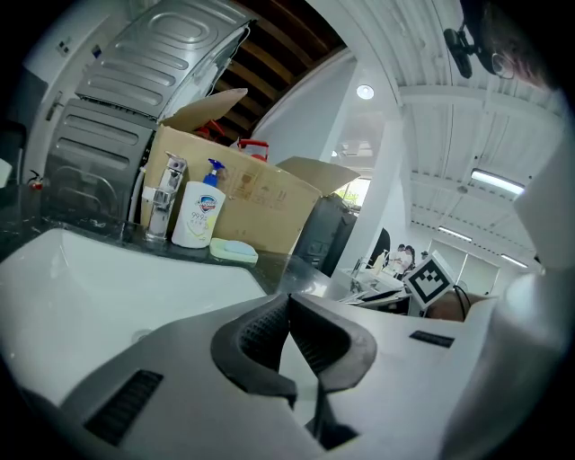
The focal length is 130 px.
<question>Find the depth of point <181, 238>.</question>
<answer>10.1 inches.</answer>
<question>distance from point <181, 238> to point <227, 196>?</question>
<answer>6.2 inches.</answer>
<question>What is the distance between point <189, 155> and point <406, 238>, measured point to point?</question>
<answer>119.4 inches.</answer>
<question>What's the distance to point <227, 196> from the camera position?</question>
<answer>13.4 inches.</answer>
